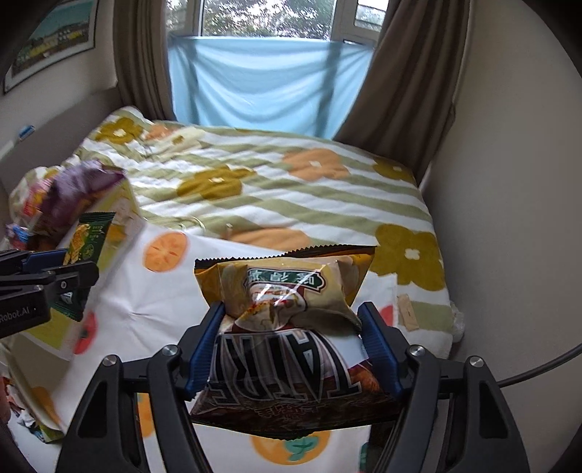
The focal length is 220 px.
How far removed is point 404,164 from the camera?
1.05 metres

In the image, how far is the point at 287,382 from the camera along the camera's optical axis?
2.95 inches

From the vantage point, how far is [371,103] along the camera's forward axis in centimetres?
91.9

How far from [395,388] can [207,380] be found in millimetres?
74

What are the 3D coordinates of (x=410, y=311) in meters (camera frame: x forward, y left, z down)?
(0.458, -0.276, 0.147)

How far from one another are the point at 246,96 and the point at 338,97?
559mm

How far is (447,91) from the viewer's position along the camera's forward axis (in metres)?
0.70

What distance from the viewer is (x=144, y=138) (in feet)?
2.99

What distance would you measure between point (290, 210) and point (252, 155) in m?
0.38

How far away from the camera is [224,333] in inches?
3.56

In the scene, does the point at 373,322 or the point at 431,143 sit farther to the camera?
the point at 431,143

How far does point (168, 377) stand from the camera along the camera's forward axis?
0.187 feet

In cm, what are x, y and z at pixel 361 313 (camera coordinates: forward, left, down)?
(10.2, -3.4, 3.1)

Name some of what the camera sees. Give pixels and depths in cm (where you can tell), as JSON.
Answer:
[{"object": "beige wall", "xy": [509, 218]}, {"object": "green-striped flower quilt", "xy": [291, 189], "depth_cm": 73.7}, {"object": "yellow-and-brown chip bag", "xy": [287, 328], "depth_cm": 8.4}, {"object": "blue sheet", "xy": [269, 80], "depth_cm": 104.1}]

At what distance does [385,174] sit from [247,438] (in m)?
1.00

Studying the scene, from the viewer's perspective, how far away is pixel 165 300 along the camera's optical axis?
0.851ft

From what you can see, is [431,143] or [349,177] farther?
[431,143]

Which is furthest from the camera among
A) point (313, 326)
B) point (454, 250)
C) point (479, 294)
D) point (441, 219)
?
point (441, 219)
